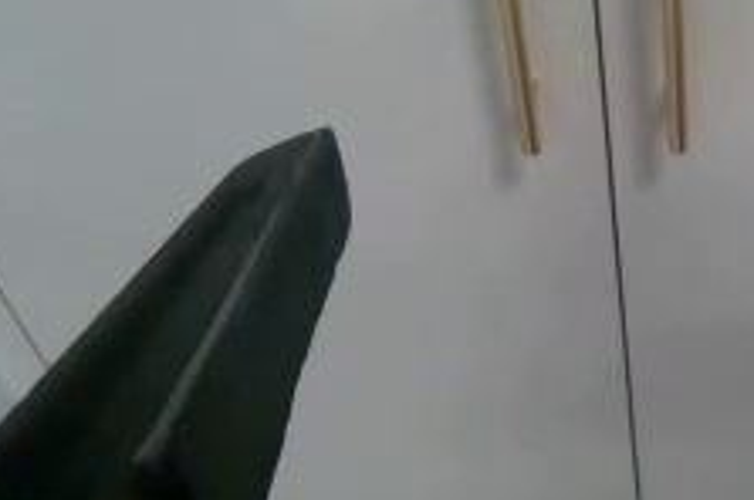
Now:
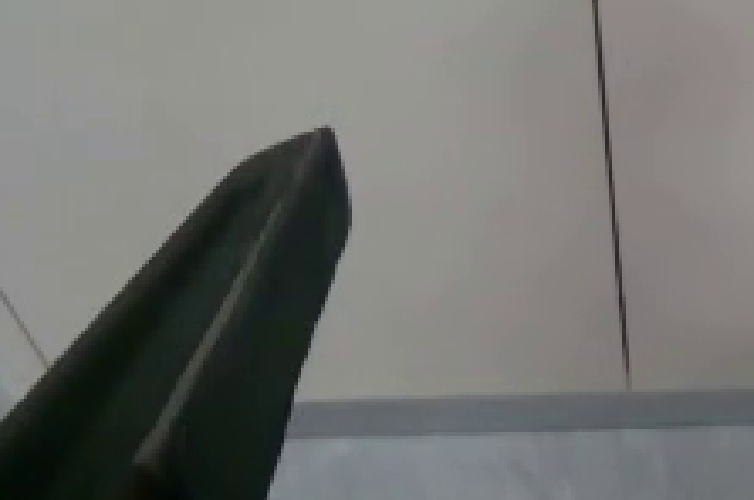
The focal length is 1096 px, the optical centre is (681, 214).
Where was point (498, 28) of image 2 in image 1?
[540, 299]
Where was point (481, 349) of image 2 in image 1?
out of view
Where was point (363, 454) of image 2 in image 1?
out of view
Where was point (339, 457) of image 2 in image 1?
out of view
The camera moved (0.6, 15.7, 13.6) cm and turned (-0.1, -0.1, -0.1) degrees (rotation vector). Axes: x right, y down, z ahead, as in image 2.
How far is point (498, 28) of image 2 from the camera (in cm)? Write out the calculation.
Match in image 1: (540, 299)
Lens distortion: small
Corrected for the turn = (540, 299) rotated by (0.1, 0.1, 0.1) degrees = (542, 297)
Shift in y = 297 - 28 = 269 px
Pixels from centre = 297 - 214 = 83 px
Depth = (focal length * move down - pixels from centre * move ahead) / shift = (1096 * 15.7 - 83 * 13.6) / 269 = (17207.2 - 1128.8) / 269 = 16078.4 / 269 = 59.8 cm
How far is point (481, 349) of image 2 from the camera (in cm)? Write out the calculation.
Match in image 1: out of view, so can't triangulate
Depth by eye: about 77.8 cm
